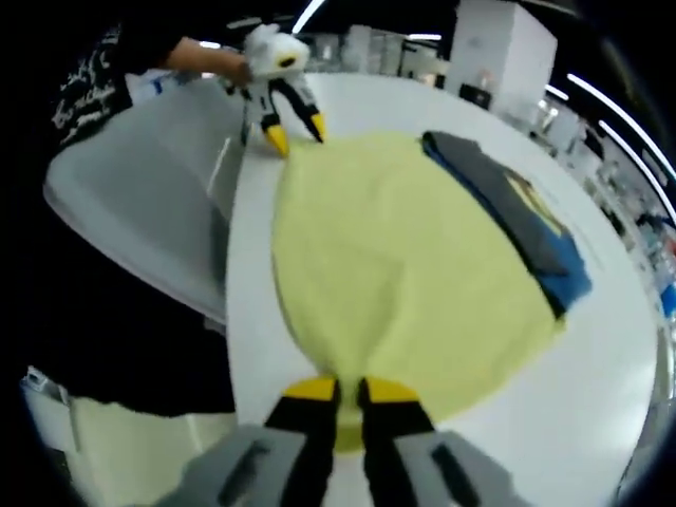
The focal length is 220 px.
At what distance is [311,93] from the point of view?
251 millimetres

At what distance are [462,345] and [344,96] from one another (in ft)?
1.97

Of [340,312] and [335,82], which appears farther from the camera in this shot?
[335,82]

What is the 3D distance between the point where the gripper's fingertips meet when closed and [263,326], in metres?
0.07

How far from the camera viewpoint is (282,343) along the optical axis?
133mm

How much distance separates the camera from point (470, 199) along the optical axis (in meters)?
0.21

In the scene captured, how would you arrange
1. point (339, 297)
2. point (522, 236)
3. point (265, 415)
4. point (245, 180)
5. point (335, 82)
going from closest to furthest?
point (265, 415)
point (339, 297)
point (522, 236)
point (245, 180)
point (335, 82)

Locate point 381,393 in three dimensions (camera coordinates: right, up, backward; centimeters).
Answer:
(1.7, -5.7, -9.3)

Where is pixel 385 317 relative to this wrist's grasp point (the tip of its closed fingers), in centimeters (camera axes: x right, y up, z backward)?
(1.4, 2.6, -1.2)

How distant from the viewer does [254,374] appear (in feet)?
0.40

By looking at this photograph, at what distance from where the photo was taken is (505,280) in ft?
0.51

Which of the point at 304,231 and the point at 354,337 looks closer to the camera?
the point at 354,337

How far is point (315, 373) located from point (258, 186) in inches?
7.86

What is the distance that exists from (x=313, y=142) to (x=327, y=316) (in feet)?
0.84

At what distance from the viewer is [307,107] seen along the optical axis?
0.25 meters

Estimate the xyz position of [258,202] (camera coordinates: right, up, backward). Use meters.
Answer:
(-0.088, 0.071, -0.206)

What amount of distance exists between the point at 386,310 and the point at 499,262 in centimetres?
11.8

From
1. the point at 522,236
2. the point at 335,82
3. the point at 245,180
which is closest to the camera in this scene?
the point at 522,236

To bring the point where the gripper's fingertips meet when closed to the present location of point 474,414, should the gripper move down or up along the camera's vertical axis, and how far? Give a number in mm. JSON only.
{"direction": "down", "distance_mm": 36}

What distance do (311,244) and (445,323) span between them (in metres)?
0.12

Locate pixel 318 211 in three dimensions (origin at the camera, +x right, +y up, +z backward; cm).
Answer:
(-2.4, 5.4, -19.4)

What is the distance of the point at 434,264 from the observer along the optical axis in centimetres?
16.3

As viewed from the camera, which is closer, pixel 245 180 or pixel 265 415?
pixel 265 415

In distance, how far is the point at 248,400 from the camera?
0.368ft

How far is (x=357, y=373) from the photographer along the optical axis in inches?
4.59

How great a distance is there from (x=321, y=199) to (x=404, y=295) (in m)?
0.12

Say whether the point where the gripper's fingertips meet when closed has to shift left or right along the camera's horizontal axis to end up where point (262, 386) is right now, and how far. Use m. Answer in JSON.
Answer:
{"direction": "left", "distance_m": 0.062}
